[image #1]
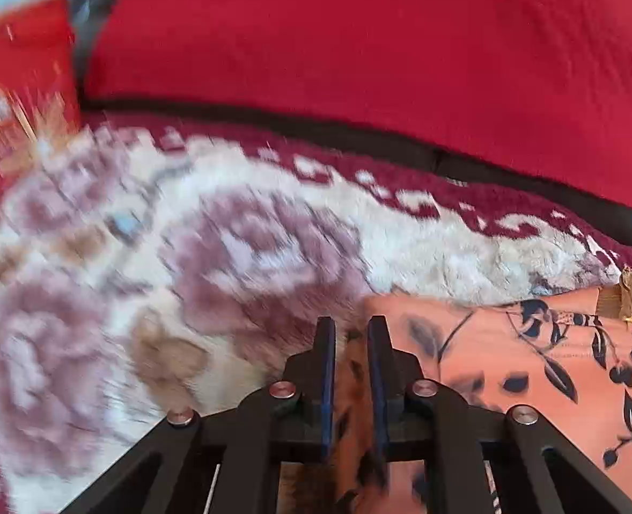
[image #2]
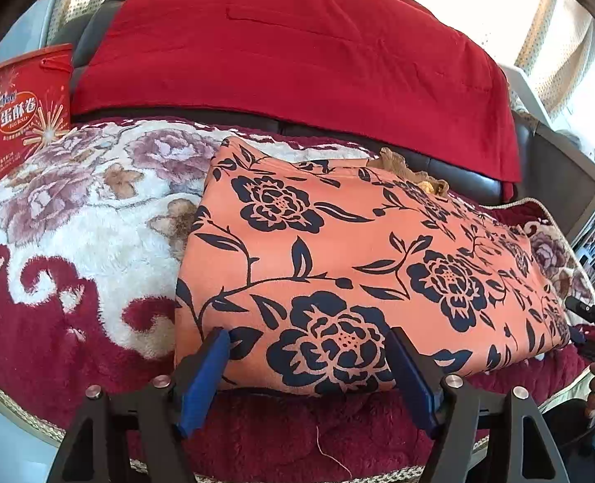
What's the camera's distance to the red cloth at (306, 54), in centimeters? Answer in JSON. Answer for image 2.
{"value_cm": 41.4}
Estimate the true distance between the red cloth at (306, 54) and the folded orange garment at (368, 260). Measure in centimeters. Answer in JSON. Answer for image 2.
{"value_cm": 46.8}
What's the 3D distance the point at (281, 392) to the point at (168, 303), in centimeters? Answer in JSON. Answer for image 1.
{"value_cm": 11.7}
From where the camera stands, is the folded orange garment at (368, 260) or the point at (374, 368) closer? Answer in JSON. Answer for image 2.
{"value": "point at (374, 368)"}
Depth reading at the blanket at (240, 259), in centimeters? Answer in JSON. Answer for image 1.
{"value_cm": 20.3}
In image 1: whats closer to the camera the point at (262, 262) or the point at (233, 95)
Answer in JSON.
{"value": "point at (262, 262)"}
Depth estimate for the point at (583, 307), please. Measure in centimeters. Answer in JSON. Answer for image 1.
{"value_cm": 17.1}
